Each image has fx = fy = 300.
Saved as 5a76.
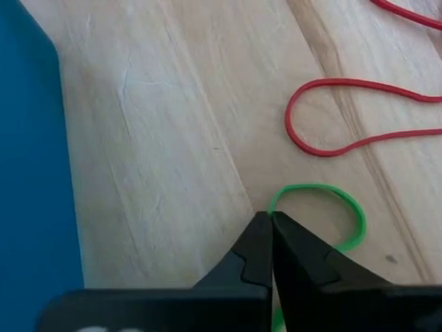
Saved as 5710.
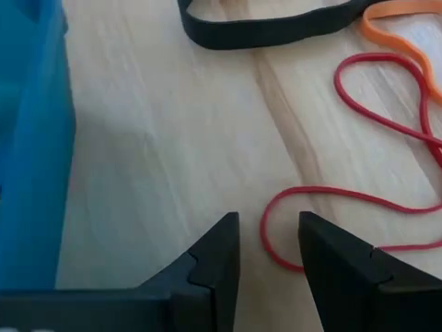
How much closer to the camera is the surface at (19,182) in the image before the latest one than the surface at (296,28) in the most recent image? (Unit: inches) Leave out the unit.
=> 1.6
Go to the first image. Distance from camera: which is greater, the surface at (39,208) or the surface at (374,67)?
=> surface at (374,67)
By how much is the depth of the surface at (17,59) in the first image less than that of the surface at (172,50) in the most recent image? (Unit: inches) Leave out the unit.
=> 1.3
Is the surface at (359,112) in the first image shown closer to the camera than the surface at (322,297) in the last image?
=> No
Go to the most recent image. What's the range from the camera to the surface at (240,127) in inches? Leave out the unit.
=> 4.7
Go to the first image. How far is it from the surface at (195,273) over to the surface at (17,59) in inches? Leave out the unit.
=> 3.6
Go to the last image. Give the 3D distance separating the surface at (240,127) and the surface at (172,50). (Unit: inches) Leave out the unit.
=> 1.9
